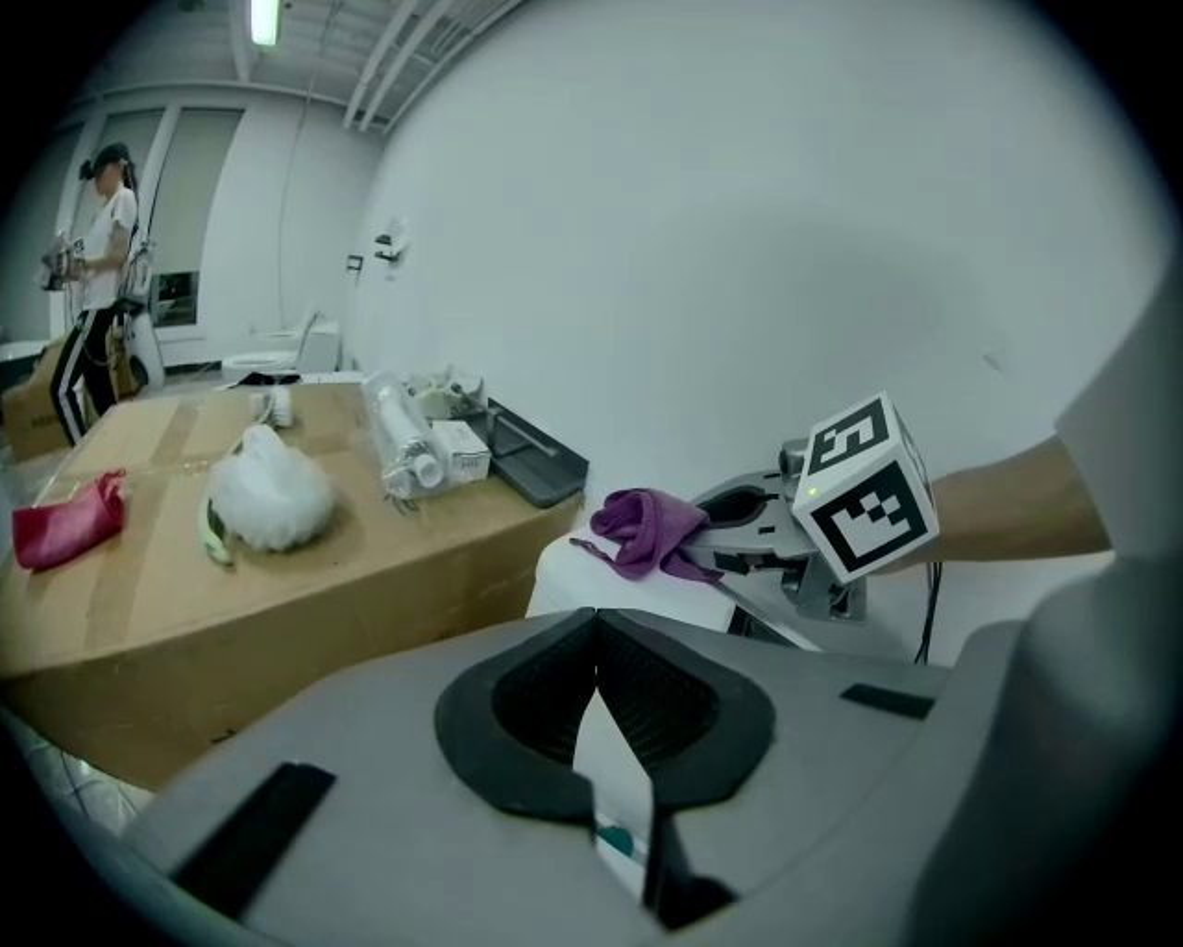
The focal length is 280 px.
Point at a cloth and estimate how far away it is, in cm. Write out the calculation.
Location: (651, 524)
Edge pixels: (644, 576), (646, 489)
Span in pixels = √((646 − 644)² + (576 − 489)²) = 87 px
True span ≈ 6.8 cm
Distance from the camera = focal length × true span ÷ span in pixels = 280 × 6.8 ÷ 87 = 21.9 cm
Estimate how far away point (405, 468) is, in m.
0.318
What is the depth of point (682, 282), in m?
0.308
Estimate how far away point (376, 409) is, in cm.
44.3
